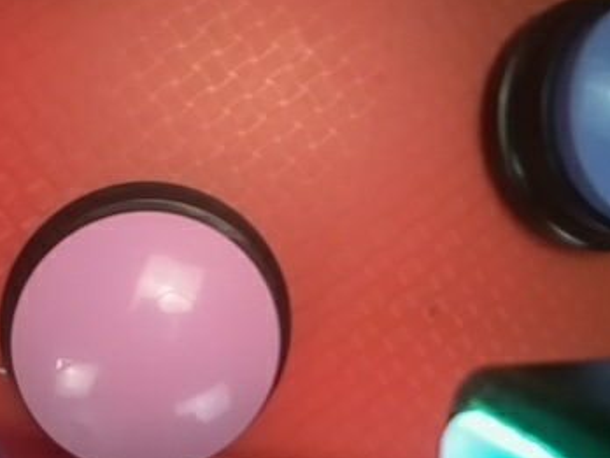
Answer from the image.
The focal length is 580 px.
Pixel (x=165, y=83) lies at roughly 17.6 centimetres from the camera.
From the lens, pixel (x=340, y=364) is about 19.2 centimetres away.
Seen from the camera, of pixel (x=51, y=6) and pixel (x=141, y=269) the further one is pixel (x=51, y=6).
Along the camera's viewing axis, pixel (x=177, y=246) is 14.6 centimetres out.
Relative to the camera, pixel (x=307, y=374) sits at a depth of 18.9 centimetres.
